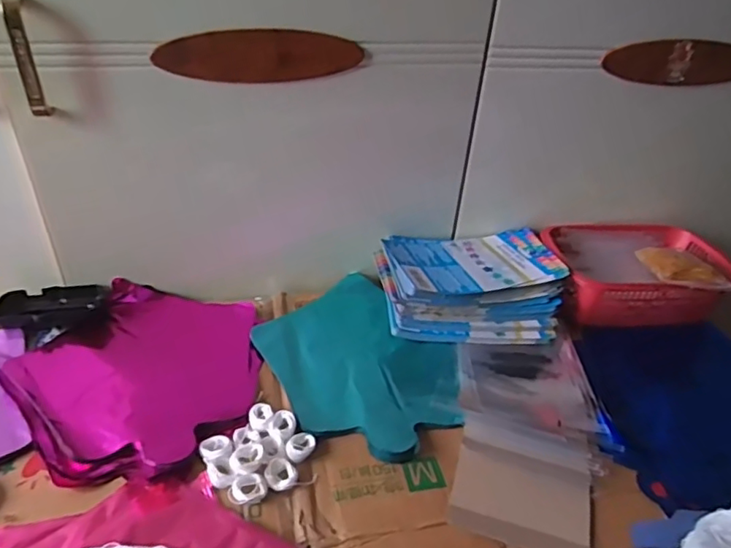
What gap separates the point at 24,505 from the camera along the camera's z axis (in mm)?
474

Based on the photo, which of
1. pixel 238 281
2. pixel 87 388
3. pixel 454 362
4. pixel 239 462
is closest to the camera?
pixel 239 462

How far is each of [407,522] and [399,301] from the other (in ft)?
0.78

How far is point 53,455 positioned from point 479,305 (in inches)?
17.48

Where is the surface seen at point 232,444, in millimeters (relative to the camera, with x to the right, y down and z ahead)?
(-118, 152, 519)

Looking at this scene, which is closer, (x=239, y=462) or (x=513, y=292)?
(x=239, y=462)

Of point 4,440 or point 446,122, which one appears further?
point 446,122

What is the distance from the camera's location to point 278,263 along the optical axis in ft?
2.42

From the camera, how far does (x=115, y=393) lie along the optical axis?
1.844 ft

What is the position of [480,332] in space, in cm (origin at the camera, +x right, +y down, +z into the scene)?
(13.3, 6.7, 66.6)

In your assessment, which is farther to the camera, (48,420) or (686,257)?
(686,257)

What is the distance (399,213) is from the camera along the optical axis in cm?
73.6

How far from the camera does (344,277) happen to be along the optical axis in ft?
2.44

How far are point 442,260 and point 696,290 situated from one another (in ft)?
0.97

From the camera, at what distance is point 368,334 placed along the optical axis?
67.5 centimetres

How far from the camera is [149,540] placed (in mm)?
448

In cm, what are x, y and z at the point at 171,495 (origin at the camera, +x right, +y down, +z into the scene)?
(-16.1, 18.4, 48.3)

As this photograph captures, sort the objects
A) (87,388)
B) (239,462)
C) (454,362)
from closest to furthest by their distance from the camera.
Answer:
(239,462), (87,388), (454,362)

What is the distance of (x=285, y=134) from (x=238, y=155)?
6.2cm

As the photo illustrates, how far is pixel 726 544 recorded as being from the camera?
44.9cm

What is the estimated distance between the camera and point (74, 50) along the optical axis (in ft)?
1.71

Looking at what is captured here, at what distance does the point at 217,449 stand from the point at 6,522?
0.17 meters

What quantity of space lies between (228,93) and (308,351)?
1.020 feet
